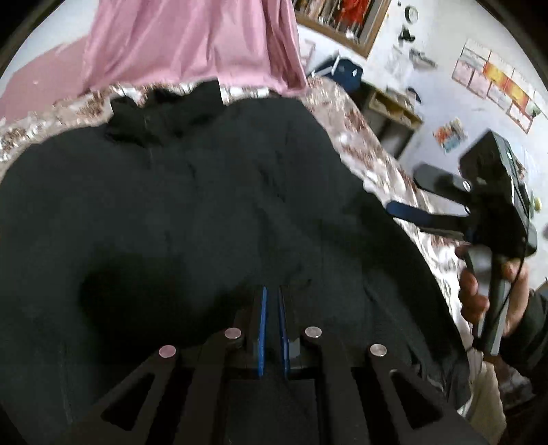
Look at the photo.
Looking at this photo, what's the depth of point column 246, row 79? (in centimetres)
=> around 83.0 cm
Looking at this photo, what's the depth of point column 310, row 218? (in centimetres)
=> around 23.2 cm
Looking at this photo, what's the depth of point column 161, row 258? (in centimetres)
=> around 15.6 cm
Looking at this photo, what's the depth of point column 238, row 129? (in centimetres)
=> around 31.5 cm
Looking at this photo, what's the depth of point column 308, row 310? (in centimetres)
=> around 16.7 cm
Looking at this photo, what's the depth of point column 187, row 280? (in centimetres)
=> around 15.9 cm
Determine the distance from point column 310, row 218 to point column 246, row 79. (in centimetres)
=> around 99.0 cm
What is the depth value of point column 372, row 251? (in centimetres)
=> around 21.5 cm
